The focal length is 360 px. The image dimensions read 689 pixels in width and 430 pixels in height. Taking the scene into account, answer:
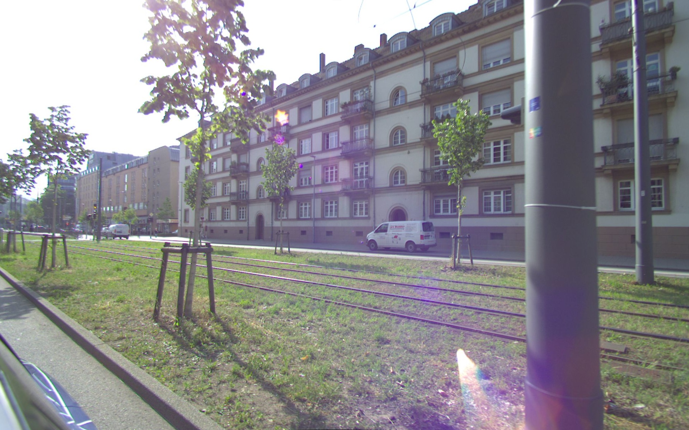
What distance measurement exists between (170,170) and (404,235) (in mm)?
69981

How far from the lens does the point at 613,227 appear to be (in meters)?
19.0

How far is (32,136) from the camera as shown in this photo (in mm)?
11554

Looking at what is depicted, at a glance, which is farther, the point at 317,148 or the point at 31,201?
the point at 317,148

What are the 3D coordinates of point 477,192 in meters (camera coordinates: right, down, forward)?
(9.24, -1.38, 23.97)

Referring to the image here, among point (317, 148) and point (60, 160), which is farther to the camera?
point (317, 148)

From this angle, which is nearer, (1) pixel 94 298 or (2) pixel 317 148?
(1) pixel 94 298

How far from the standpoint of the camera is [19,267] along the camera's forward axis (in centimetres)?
1726

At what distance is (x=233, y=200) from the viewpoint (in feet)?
145

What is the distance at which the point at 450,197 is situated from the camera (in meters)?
25.4

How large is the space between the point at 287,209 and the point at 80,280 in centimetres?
2616

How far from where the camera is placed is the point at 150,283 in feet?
37.7

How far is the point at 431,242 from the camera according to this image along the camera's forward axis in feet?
73.7

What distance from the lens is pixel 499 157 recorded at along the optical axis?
23.2 m

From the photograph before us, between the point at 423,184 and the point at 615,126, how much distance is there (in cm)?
1147

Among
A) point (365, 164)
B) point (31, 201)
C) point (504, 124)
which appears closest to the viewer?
point (504, 124)

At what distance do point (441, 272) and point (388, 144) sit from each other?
1806cm

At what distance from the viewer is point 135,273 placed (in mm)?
13883

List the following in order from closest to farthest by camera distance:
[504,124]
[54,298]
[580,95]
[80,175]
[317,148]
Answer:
[580,95], [504,124], [54,298], [80,175], [317,148]

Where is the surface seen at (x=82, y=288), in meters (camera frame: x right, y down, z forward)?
(-7.16, 2.02, 10.00)

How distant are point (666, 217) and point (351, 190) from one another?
20626mm

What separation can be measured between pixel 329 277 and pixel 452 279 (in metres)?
4.16

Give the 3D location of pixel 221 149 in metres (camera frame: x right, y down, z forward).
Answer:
(-15.53, -8.26, 47.35)
